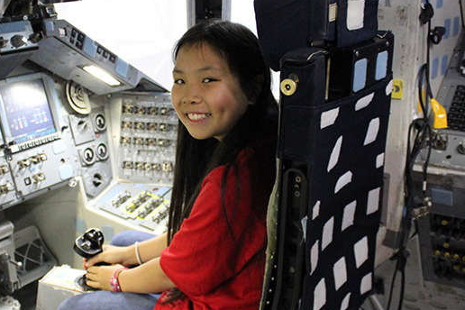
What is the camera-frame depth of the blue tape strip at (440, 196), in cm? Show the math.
Opposite edges: (430, 195), (453, 198)
True span across the view ≈ 11.3 cm
Span in pixels = √((453 - 430)² + (198 - 195)²) = 23 px
Focal length ≈ 570 px
Depth = focal length · true span / span in pixels = 570 · 11.3 / 23 = 280.0 cm
